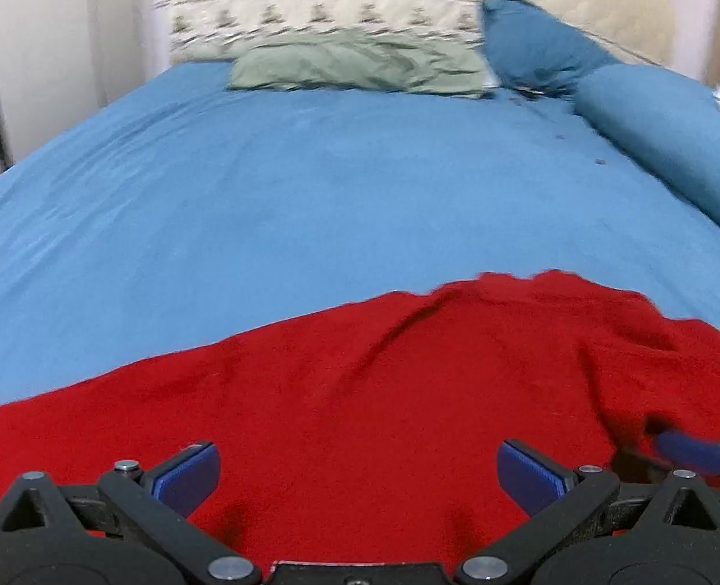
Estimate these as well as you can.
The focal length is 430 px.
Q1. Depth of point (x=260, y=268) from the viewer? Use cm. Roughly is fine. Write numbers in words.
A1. Thirty-three centimetres.

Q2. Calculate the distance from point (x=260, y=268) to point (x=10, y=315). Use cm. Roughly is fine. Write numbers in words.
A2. Twenty-two centimetres.

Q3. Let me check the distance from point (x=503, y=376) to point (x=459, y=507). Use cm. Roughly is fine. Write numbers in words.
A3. Ten centimetres.

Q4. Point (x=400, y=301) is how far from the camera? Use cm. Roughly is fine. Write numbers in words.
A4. Thirty centimetres.

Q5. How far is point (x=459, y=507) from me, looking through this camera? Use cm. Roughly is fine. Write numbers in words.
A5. Eighteen centimetres.

